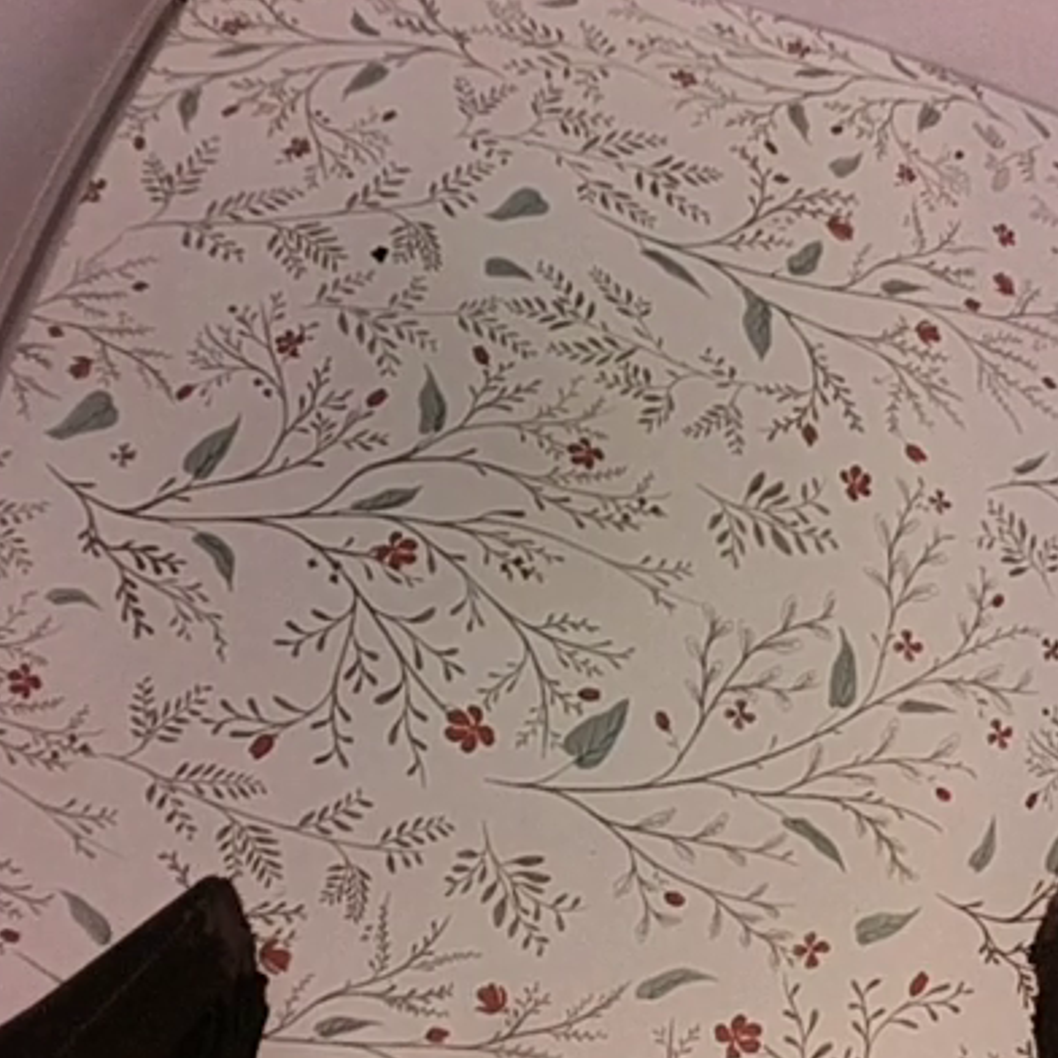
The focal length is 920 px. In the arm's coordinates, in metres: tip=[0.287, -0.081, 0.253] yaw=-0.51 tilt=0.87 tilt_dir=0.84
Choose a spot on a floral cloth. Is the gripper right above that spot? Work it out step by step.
Floral cloth: pixel (576, 527)
Where the gripper would land: (474, 874)
Error right in the picture: about 0.036 m
Error up in the picture: about 0.140 m
Picture right, in the arm's axes = (cos(yaw), sin(yaw)) = (cos(-0.51), sin(-0.51)) = (0.873, -0.488)
Picture up, in the arm's axes = (-sin(yaw), cos(yaw)) = (0.488, 0.873)
Move = error right * picture right + error up * picture up = 0.036 * (0.873, -0.488) + 0.140 * (0.488, 0.873) = (0.100, 0.105) m
Goal = tip + move = (0.287, -0.081) + (0.100, 0.105) = (0.387, 0.024) m
Length of the move = sqrt(0.100^2 + 0.105^2) = 0.145 m
Lined up (within 0.02 m)? 0.145 >= 0.02, so no
